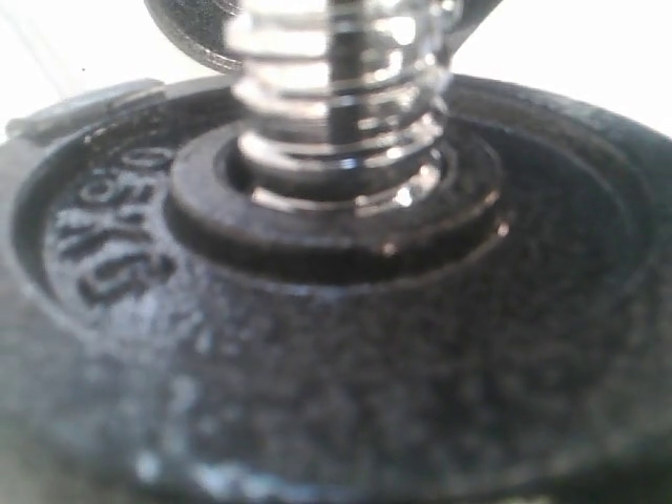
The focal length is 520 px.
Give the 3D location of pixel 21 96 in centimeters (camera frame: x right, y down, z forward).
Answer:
(-13.1, -5.5, 21.8)

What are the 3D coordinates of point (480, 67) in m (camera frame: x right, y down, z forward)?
(0.077, -0.085, 0.274)

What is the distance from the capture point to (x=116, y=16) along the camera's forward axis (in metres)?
0.234

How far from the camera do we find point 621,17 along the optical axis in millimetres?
304

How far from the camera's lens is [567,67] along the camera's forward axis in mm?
289

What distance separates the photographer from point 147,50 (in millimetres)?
234

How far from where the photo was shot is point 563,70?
0.945ft

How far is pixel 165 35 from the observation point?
0.781 feet

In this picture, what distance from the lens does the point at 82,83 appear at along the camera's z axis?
8.81 inches

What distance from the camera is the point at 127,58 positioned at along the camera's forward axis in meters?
0.231

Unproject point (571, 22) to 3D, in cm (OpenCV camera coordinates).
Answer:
(13.4, -11.6, 29.4)

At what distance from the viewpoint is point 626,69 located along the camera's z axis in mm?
299
